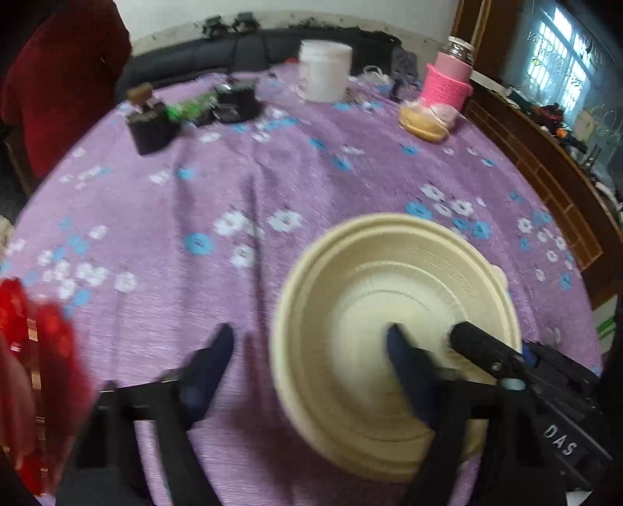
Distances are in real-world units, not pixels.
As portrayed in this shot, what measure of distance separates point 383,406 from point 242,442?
84 mm

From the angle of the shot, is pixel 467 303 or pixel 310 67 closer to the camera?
pixel 467 303

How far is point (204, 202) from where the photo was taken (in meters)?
0.189

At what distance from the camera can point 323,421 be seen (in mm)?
88

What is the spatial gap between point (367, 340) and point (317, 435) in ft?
0.243

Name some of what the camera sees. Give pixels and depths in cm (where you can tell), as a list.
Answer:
- cream bowl [393,308]: 14.9 cm
- bagged bun [425,121]: 28.6 cm
- white jar [325,70]: 27.7 cm
- brick ledge [545,187]
- pink-sleeved bottle [448,84]: 25.7 cm
- purple floral tablecloth [273,175]: 21.1 cm

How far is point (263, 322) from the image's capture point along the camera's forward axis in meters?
0.142

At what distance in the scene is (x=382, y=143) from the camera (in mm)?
269

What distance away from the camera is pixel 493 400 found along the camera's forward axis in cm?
5.4

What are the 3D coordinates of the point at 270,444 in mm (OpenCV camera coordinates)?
(-22, 101, 104)

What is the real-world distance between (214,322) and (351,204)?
5.65 inches

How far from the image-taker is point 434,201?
220 mm

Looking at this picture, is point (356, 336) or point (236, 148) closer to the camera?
point (356, 336)

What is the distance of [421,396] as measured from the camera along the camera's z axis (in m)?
0.072

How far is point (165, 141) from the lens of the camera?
0.237m

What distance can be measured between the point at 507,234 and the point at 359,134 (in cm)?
22.3

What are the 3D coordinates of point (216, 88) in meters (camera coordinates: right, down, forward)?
(-0.127, -0.236, 0.242)

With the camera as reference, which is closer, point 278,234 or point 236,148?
point 278,234
